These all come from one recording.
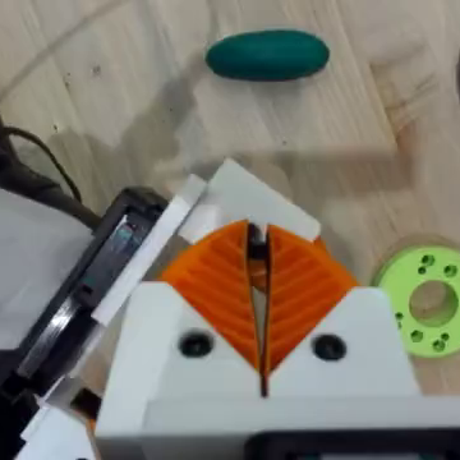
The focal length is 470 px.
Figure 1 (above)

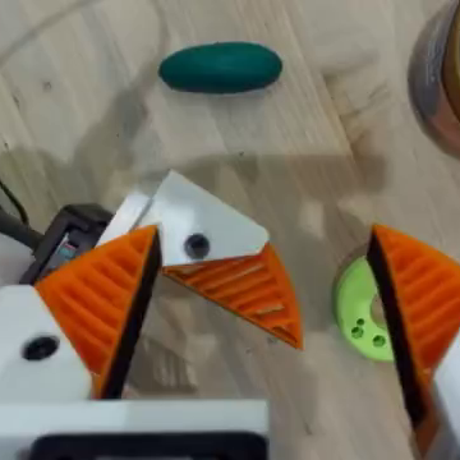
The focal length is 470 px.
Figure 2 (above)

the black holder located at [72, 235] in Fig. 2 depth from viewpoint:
7.3 in
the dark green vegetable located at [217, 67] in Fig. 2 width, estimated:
1.4 in
